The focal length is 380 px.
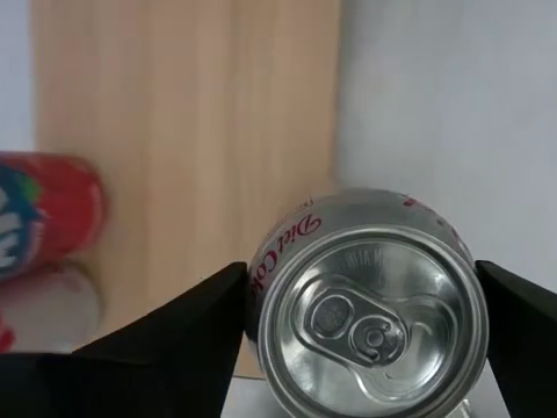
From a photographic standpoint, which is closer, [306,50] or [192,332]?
[192,332]

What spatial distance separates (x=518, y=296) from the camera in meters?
0.075

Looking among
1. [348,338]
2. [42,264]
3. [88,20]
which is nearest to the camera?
[348,338]

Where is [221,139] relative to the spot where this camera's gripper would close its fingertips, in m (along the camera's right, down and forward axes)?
(-0.057, -0.064, 0.135)

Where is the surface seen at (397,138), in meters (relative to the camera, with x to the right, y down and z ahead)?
(0.087, -0.051, 0.266)

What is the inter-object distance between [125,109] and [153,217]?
71 mm

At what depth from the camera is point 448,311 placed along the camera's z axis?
0.085 m

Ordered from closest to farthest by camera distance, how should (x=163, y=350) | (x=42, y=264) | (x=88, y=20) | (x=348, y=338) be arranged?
(x=163, y=350), (x=348, y=338), (x=42, y=264), (x=88, y=20)

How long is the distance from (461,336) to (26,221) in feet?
0.644

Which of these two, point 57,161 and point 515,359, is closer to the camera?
point 515,359

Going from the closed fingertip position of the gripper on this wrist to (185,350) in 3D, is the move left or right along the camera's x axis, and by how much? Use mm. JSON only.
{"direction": "left", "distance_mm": 38}

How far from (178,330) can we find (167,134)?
7.86 inches

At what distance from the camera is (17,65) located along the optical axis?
30.6cm

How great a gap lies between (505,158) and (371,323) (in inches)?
8.98

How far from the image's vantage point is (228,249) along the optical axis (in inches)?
9.83

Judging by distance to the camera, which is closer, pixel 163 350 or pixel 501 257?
pixel 163 350

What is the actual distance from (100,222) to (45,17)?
0.436 ft

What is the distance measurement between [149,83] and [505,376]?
24.3cm

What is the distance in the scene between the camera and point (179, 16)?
0.237 meters

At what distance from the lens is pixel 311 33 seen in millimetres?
224

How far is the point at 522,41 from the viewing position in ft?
0.800

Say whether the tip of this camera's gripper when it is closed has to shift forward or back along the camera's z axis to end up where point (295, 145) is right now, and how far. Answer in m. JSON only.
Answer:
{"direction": "forward", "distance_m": 0.127}

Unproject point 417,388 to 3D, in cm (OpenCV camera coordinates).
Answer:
(3.4, 4.4, 8.8)

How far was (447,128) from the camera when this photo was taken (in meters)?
0.259

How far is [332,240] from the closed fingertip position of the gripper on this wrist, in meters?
0.026

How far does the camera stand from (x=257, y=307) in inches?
3.65

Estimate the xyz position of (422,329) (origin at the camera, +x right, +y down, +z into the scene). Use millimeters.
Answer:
(35, 29, 87)
